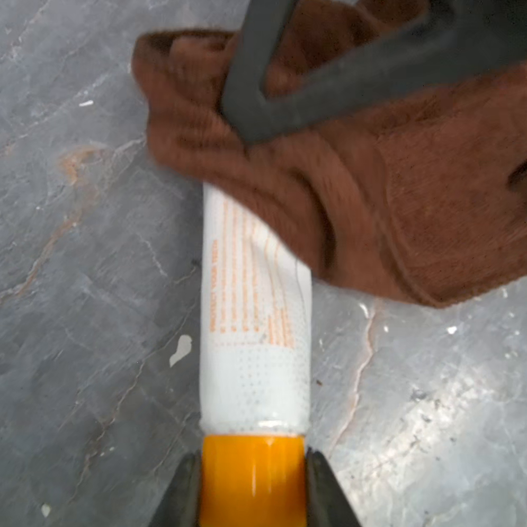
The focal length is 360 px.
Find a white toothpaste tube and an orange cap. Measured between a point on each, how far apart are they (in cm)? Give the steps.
White toothpaste tube: at (255, 280), depth ≈ 10.0 cm
Orange cap: at (251, 467), depth ≈ 8.0 cm
Offset in the image plane ≈ 3.9 cm
Depth offset = 10.0 − 8.0 = 2.0 cm
Distance = √(offset in the image plane² + depth offset²) = √(3.9² + 2.0²) = 4.4 cm
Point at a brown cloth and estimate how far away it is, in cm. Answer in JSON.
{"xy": [428, 196], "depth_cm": 14.2}
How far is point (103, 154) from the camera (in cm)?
14.7
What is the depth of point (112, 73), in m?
0.156
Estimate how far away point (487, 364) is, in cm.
13.7
